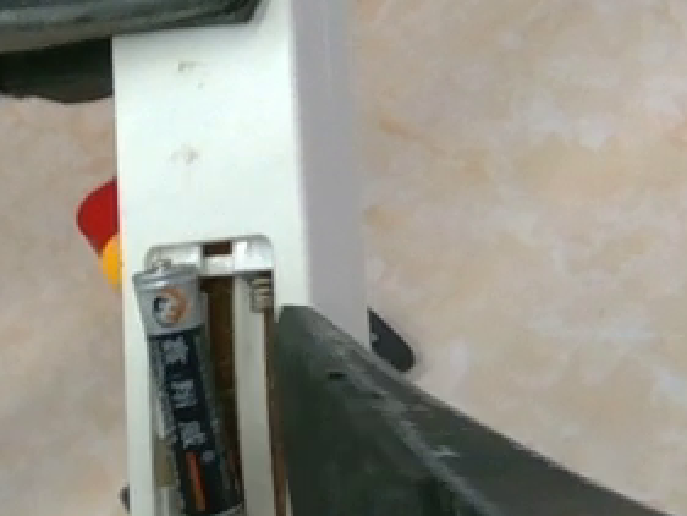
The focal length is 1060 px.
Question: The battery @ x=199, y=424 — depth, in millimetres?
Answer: About 160 millimetres.

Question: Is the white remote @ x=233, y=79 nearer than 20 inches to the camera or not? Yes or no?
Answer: Yes.

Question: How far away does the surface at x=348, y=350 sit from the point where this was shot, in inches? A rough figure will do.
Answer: About 5 inches.

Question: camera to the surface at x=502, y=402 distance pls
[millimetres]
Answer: About 501 millimetres.

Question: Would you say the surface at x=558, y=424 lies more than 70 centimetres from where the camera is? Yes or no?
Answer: No.

